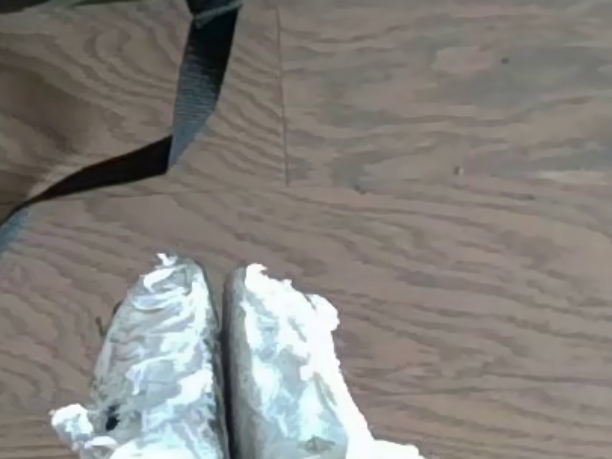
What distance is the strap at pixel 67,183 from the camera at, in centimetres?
~58cm
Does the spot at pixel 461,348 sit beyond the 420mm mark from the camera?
Yes
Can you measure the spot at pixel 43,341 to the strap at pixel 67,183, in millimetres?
~96mm
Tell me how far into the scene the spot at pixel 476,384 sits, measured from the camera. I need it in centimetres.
~59cm
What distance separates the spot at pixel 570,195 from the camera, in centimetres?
~61cm
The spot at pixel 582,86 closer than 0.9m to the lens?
Yes
